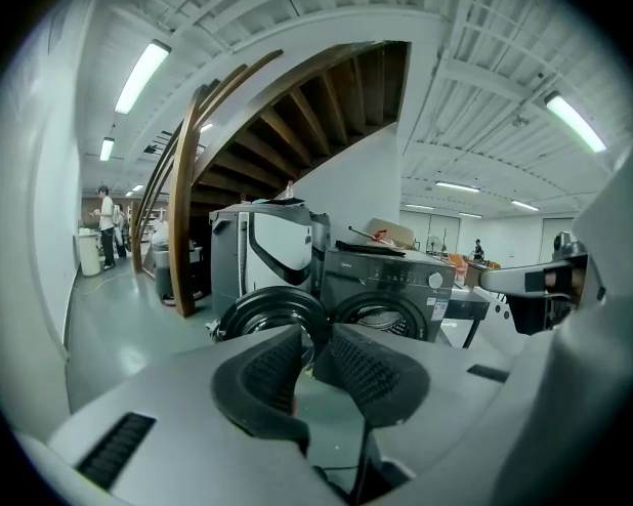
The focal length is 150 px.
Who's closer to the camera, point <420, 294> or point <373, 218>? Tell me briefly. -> Closer: point <420, 294>
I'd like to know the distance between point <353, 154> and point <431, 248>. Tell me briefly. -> Roughly 4.55 m in a straight line.
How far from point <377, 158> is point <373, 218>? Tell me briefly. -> Around 0.90 m, point to point.
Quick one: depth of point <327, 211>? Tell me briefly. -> 2.19 m from the camera.
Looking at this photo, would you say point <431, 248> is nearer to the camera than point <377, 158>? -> No.
